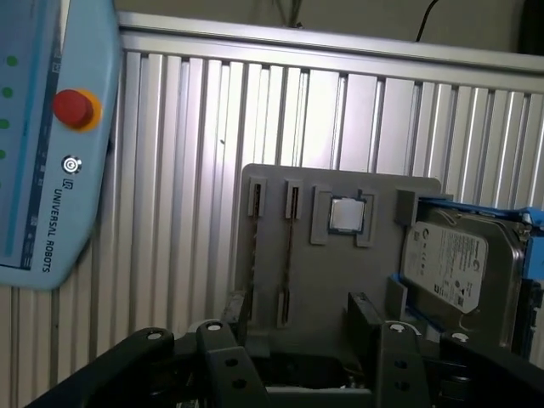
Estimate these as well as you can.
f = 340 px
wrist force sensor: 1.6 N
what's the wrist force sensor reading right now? it's reading 1.6 N.
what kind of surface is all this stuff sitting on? a ridged silver metal tabletop
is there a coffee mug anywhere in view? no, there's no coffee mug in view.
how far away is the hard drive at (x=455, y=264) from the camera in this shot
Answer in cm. 26.2
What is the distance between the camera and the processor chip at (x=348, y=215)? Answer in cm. 33.4
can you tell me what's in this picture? a robot gripper is over a grey holder with computer parts in it, including a hard drive and a small square chip, with a universal robots teach pendant off to the left.
